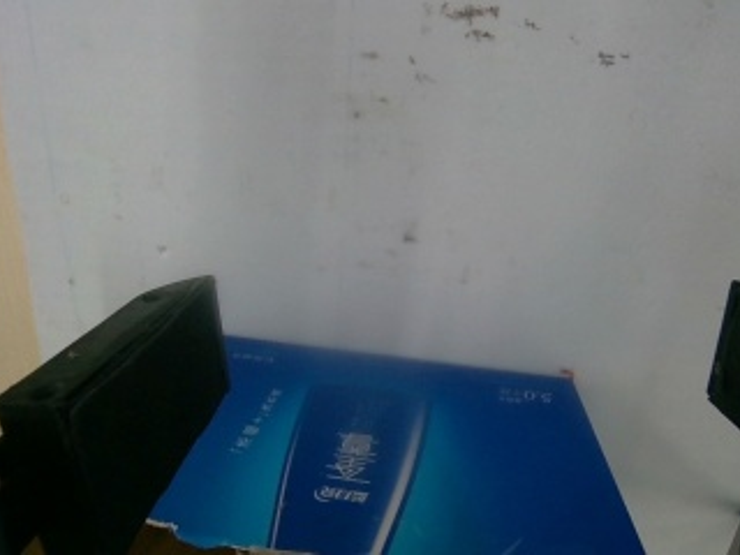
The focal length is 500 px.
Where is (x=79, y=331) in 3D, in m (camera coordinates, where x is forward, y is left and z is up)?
(0.355, 0.194, -0.037)

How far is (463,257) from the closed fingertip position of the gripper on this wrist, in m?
0.191

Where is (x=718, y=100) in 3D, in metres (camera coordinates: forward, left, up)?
(0.250, -0.186, 0.095)

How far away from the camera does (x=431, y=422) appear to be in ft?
0.857

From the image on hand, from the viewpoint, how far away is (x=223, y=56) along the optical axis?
11.15 inches

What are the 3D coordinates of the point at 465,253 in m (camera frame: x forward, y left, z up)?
(0.297, -0.058, 0.015)

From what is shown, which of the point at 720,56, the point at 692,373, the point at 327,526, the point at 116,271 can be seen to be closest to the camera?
the point at 327,526

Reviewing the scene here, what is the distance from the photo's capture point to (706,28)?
0.792 feet

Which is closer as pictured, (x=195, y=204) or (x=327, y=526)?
(x=327, y=526)

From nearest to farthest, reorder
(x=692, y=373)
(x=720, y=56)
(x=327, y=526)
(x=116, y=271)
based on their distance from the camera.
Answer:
(x=327, y=526), (x=720, y=56), (x=692, y=373), (x=116, y=271)

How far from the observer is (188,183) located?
0.310 metres

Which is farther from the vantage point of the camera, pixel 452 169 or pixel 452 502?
pixel 452 169

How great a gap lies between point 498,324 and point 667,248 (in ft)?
0.357

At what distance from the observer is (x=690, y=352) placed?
0.970 feet

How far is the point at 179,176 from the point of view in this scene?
309 mm

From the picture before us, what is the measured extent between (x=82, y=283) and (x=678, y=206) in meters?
0.372

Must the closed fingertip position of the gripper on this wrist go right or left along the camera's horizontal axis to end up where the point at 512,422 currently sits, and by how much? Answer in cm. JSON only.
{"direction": "right", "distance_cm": 5.7}

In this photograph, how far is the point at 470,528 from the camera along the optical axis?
7.72 inches

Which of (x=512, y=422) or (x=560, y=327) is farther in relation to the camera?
(x=560, y=327)

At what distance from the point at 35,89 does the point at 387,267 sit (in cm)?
22.6

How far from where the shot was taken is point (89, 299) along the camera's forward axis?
0.346 m

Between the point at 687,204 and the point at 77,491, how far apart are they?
0.306 m

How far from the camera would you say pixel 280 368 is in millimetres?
301

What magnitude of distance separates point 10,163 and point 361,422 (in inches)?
10.40

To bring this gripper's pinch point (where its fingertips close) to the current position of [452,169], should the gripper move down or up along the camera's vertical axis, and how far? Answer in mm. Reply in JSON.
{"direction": "up", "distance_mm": 69}

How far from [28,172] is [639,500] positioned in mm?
452

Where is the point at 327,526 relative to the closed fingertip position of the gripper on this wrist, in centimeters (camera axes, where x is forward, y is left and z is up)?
(8.0, 3.6, -8.7)
